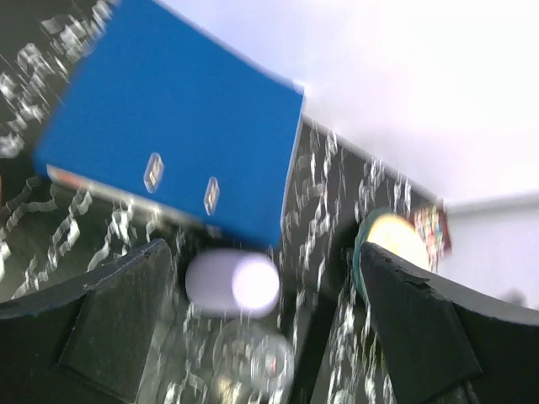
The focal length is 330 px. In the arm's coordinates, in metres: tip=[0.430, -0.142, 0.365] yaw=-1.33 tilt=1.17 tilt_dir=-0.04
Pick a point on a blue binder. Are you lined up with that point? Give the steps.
Blue binder: at (167, 124)
Going straight down, the gripper lands at: (125, 265)
Gap right in the picture ≈ 0.020 m
Gap up in the picture ≈ 0.178 m
Picture right, in the arm's axes = (cos(yaw), sin(yaw)) = (cos(-1.33), sin(-1.33)) = (0.238, -0.971)
Picture up, in the arm's axes = (-sin(yaw), cos(yaw)) = (0.971, 0.238)
Move = gap right × picture right + gap up × picture up = 0.020 × (0.238, -0.971) + 0.178 × (0.971, 0.238) = (0.178, 0.023) m
Target = tip + move = (0.430, -0.142) + (0.178, 0.023) = (0.608, -0.119) m
Distance to move = √(0.178² + 0.023²) = 0.179 m
Lined up (within 0.02 m)? 0.179 ≥ 0.02, so no
